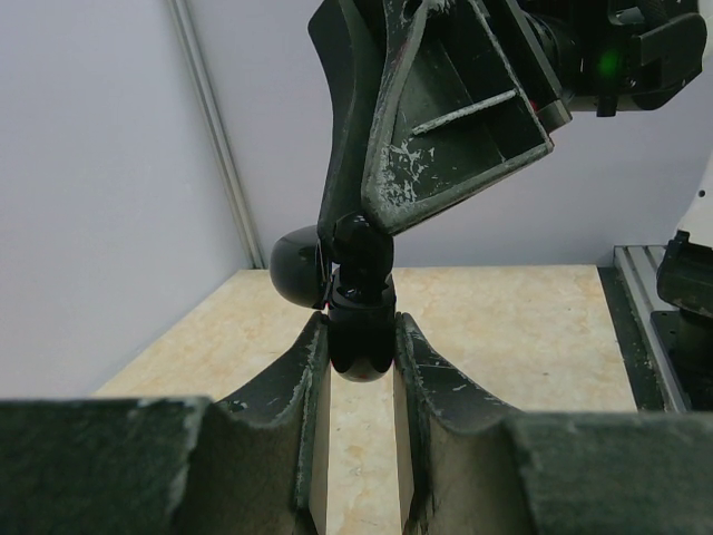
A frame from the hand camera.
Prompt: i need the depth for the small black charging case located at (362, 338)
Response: approx. 12.4 centimeters

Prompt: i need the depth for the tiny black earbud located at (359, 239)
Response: approx. 11.1 centimeters

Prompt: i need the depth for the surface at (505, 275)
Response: approx. 73.2 centimeters

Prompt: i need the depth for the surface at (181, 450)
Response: approx. 3.5 centimeters

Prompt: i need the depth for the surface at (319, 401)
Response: approx. 9.6 centimeters

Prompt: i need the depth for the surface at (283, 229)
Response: approx. 94.6 centimeters

